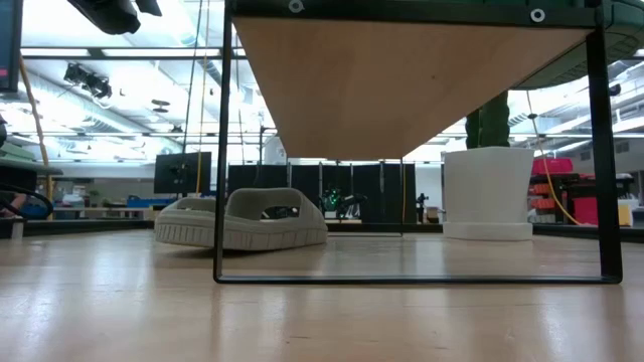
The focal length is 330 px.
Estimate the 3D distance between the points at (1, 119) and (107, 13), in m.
0.186
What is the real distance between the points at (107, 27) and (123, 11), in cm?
3.5
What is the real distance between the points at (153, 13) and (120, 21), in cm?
4.3
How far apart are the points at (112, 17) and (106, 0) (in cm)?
2.1
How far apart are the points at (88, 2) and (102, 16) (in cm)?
2.0
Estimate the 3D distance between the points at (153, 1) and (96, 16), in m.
0.072
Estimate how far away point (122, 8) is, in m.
0.419
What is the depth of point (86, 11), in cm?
40.7
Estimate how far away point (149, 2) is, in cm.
42.2
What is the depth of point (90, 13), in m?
0.409
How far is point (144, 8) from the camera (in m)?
0.433
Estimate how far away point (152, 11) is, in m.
0.439
